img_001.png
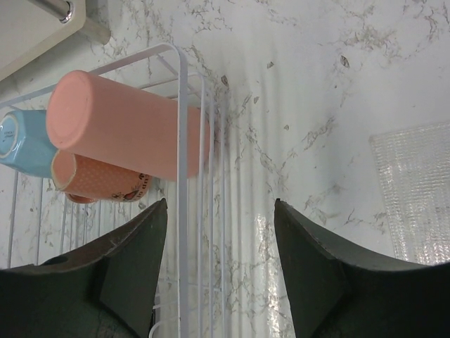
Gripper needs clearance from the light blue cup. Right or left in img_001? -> right
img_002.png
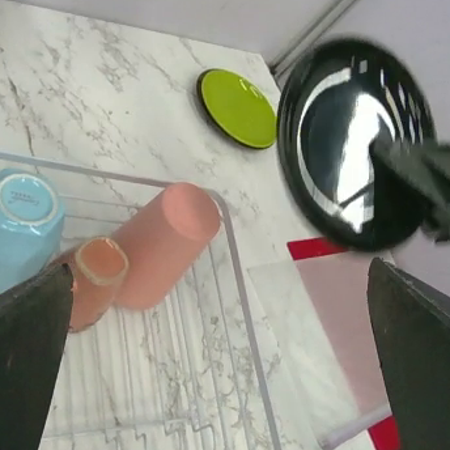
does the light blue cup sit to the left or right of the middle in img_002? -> left
